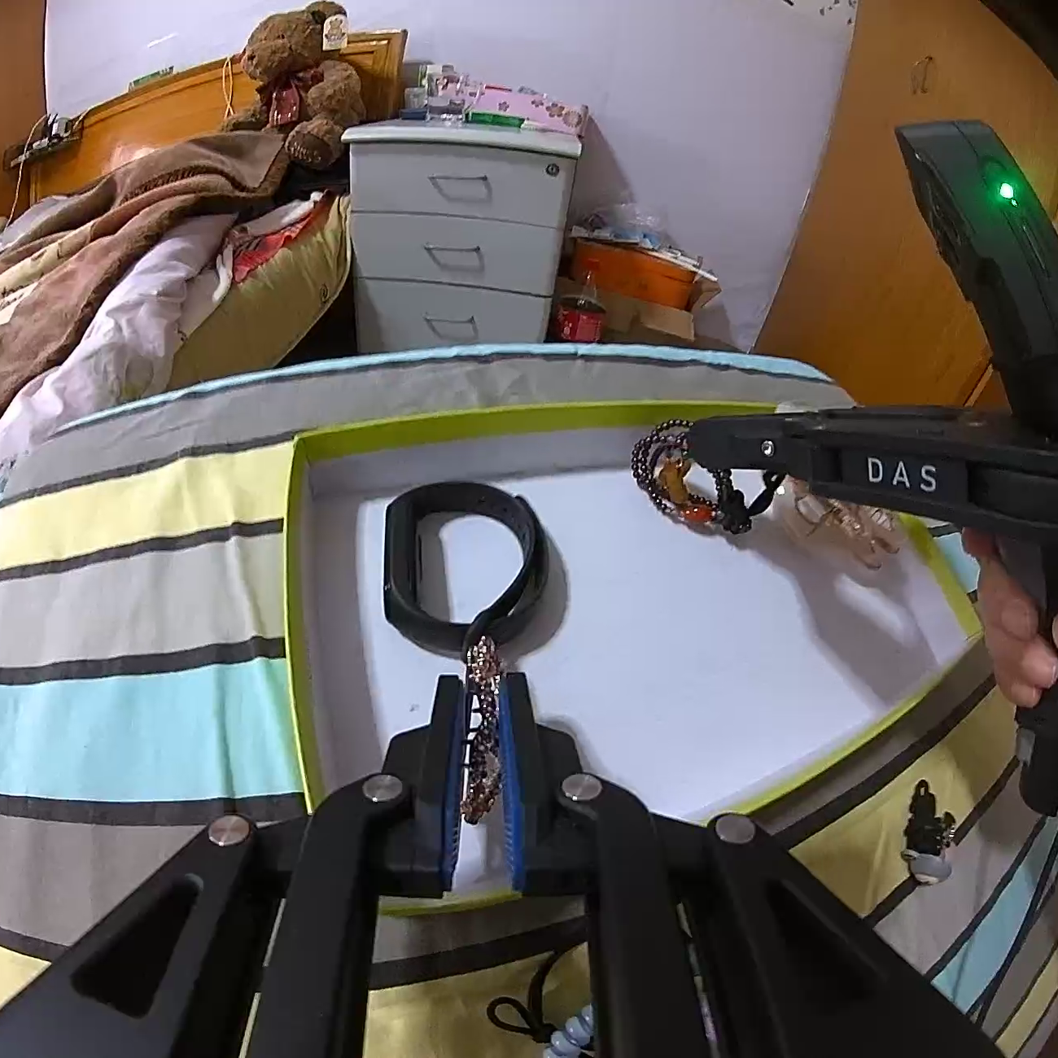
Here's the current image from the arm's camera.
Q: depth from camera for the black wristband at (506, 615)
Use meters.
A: 0.149 m
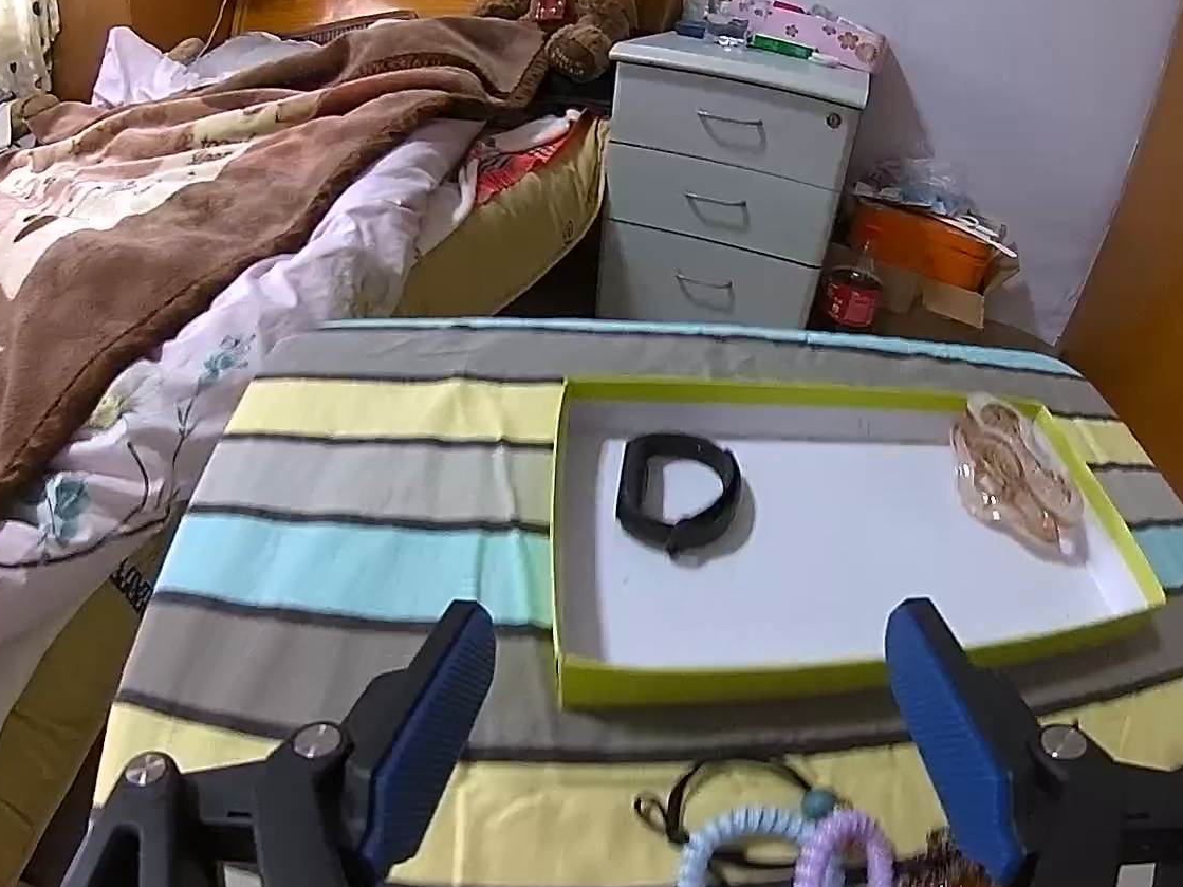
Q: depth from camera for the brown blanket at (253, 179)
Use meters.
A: 0.675 m
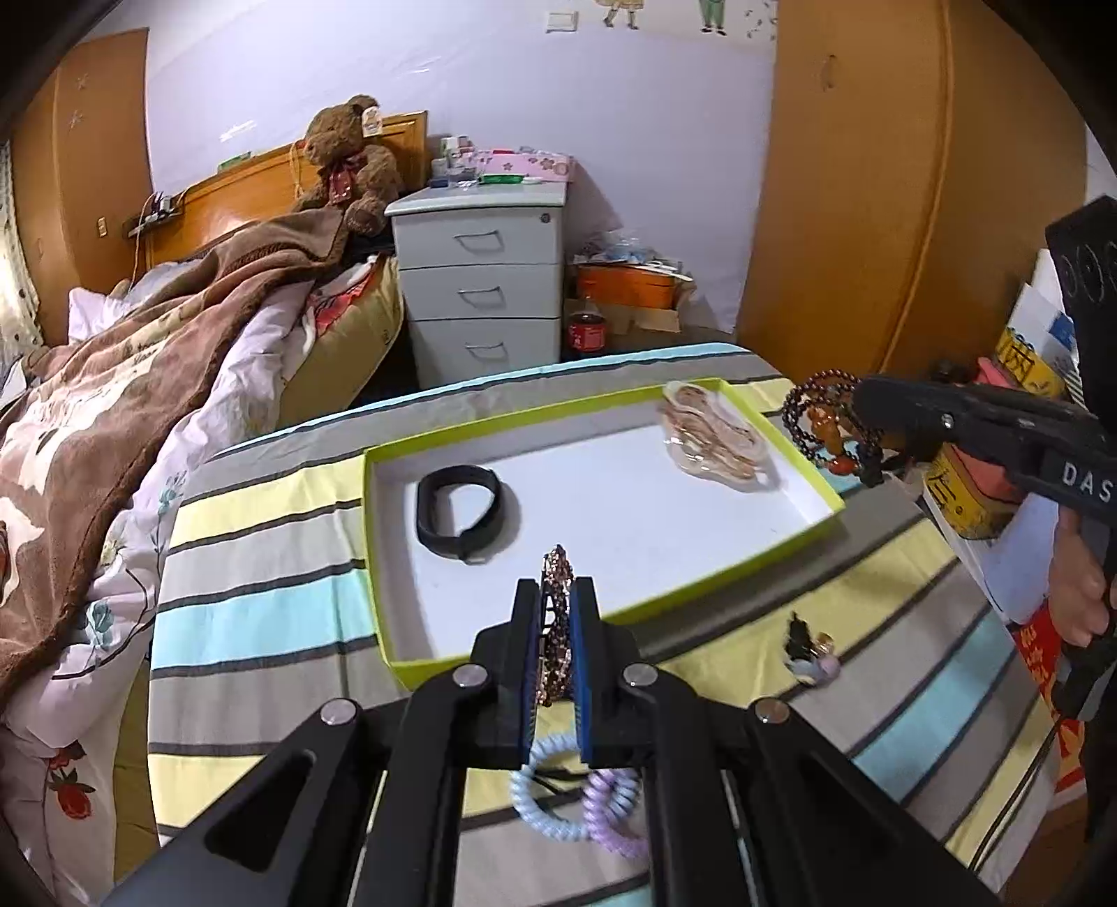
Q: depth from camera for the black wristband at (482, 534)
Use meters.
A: 0.239 m
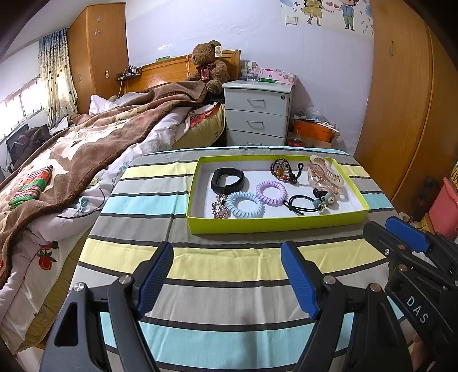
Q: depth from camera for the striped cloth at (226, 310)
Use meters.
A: 0.159 m
